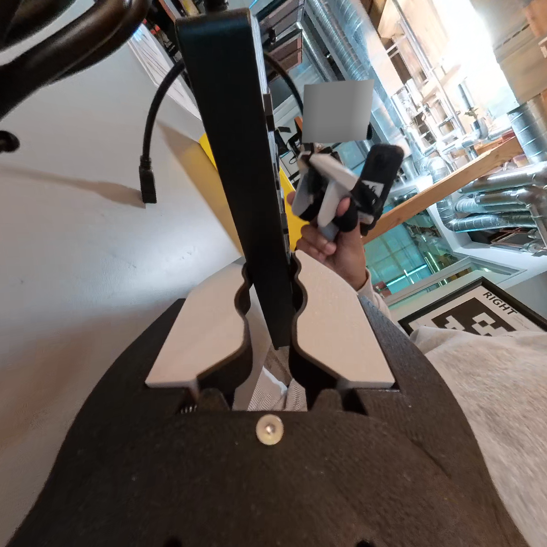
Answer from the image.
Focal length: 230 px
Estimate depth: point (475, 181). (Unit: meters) 2.654 m
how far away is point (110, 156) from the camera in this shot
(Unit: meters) 0.197 m
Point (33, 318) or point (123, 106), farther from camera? Point (123, 106)
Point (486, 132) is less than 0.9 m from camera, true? Nope
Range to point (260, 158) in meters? 0.079 m
